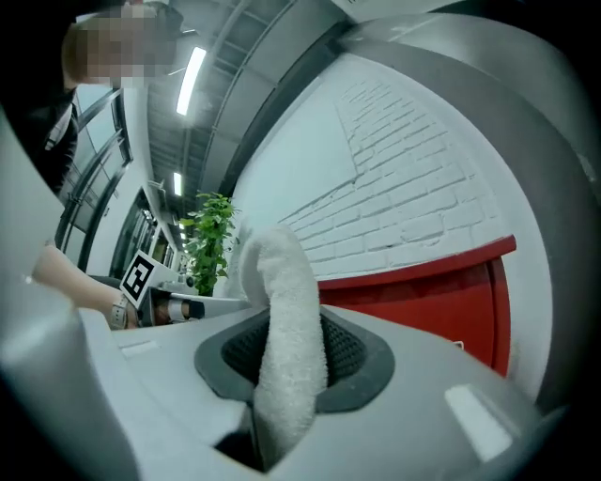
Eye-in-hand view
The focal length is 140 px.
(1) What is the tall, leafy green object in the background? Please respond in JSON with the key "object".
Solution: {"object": "plant"}
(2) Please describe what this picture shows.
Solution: A fisheye view from a gripper shows a fuzzy white cloth-like item held in front of it, with a red object, a white brick wall, a green plant and a partly visible person in an indoor space.
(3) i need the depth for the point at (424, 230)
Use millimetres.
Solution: 315 mm
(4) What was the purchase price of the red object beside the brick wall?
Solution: The photo cannot show its price.
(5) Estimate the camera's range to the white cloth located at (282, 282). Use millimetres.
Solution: 87 mm
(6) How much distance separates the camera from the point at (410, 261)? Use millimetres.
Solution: 330 mm
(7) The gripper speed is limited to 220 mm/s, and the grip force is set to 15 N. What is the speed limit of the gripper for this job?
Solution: 220 mm/s
